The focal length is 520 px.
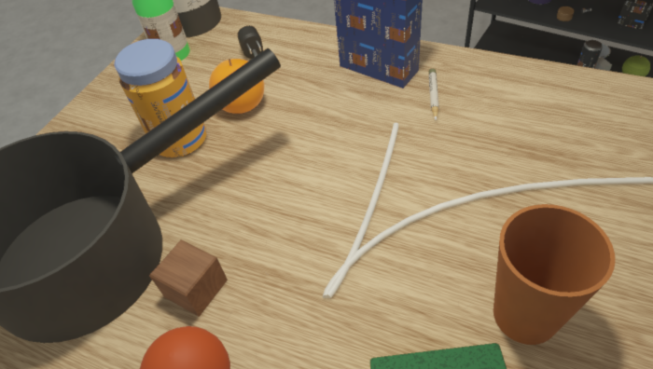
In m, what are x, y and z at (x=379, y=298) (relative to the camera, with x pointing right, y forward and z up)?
(0.046, 0.455, -0.100)

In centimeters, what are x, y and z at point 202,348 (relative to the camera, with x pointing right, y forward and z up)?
(-9.0, 37.7, -11.9)

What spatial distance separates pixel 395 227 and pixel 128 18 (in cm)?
248.4

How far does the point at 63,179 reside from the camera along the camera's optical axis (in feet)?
1.748

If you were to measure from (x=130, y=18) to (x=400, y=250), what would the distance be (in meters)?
2.495

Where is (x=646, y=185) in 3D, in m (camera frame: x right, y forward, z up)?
(0.312, 0.505, -0.001)

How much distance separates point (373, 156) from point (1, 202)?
0.373 m

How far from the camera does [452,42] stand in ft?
7.269

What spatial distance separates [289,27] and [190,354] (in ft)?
1.649

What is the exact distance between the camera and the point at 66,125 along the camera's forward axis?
2.112ft

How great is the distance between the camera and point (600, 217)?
0.487 metres

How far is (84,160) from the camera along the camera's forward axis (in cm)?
51.6

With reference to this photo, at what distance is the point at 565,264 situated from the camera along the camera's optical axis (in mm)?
400

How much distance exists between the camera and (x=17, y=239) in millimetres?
530

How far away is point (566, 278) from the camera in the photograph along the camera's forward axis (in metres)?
0.405

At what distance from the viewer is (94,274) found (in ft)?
1.371
